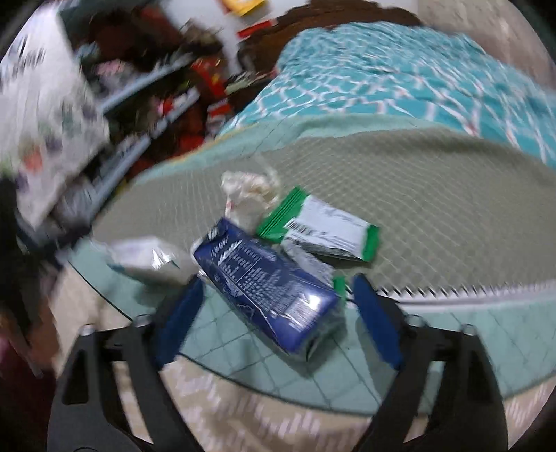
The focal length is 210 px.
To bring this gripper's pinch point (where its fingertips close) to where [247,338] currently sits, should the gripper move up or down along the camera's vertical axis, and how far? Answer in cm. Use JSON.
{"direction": "down", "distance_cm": 5.2}

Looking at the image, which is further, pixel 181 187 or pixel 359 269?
pixel 181 187

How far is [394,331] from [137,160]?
138.4 cm

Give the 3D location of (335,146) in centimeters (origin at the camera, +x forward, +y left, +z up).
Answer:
(28.3, -8.1, 11.1)

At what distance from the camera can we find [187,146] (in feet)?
4.976

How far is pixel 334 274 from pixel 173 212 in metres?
0.272

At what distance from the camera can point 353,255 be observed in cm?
15.5

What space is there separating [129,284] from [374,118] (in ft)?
1.410

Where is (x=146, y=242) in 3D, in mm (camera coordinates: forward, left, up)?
(164, 116, -16)

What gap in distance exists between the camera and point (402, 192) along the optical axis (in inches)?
7.67

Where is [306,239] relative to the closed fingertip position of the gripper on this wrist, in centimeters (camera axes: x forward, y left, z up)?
(3.5, -2.1, 2.5)

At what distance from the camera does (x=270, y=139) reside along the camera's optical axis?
0.354m

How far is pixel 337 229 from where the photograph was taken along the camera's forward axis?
16.8 centimetres

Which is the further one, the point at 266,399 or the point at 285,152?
the point at 285,152

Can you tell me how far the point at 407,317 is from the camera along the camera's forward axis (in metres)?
0.068

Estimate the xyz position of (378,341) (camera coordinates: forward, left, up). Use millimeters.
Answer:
(74, -43, -50)

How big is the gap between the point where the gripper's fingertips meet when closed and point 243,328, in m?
0.061

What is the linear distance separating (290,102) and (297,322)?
24.95 inches

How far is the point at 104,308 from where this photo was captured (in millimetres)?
220

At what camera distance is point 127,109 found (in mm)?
937

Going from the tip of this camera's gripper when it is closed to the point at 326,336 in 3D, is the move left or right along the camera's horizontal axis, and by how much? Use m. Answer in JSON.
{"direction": "right", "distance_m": 0.033}

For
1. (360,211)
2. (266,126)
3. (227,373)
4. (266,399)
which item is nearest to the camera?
(266,399)

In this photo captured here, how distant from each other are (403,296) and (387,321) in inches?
3.16

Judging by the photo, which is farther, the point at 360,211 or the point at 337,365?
the point at 360,211

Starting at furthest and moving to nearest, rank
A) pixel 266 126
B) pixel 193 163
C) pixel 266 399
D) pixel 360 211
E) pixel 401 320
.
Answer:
pixel 193 163
pixel 266 126
pixel 360 211
pixel 266 399
pixel 401 320

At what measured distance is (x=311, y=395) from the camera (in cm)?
10.7

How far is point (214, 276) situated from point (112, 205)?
0.589 metres
